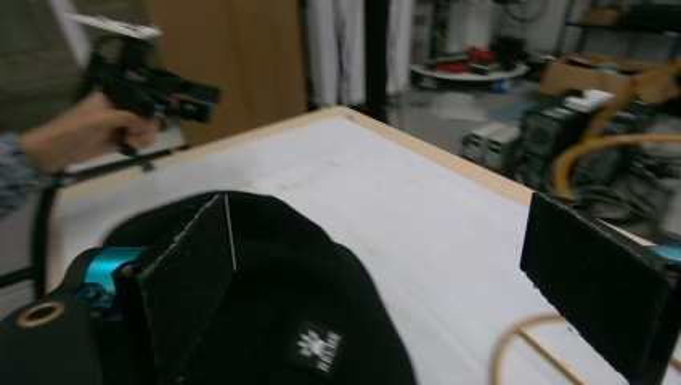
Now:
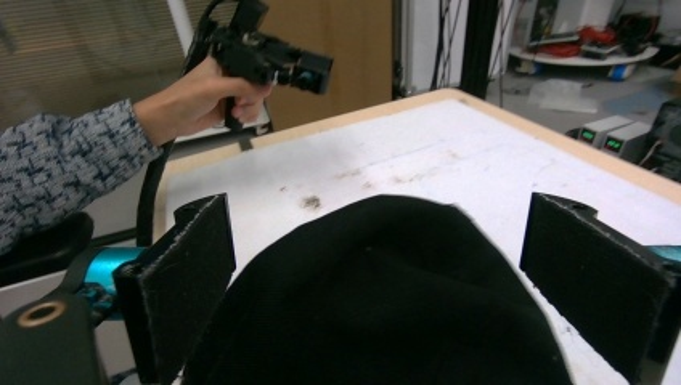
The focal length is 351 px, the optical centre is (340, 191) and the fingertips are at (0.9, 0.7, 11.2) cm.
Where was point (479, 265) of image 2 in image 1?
[289, 234]
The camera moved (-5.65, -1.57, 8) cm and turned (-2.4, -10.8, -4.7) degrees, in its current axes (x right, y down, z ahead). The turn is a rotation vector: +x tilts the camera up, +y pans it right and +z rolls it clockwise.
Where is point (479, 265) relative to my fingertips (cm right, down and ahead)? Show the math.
Match in image 1: (289, 234)
Lens distortion: small
Corrected for the turn = (289, 234) rotated by (2.4, 10.8, 4.7) degrees = (353, 217)
Disparity in x = 353 - 479 = -126 px
Pixels from centre = 353 - 340 = 13 px
Depth = (focal length * move right - pixels from centre * move ahead) / disparity = (351 * (-5.65) - 13 * 8) / (-126) = (-1983.15 - 104) / (-126) = -2087.15 / (-126) = 16.6 cm
Right of the camera = (x - centre x) * depth / focal length = (479 - 340) * 16.6 / 351 = 6.6 cm
Down from the camera = (y - centre y) * depth / focal length = (265 - 191) * 16.6 / 351 = 3.5 cm
Offset = (right, down, depth) - fingertips = (6.6, 3.5, 16.6) - (0.9, 0.7, 11.2) = (5.7, 2.8, 5.4) cm
Is that point where the fingertips would close? no
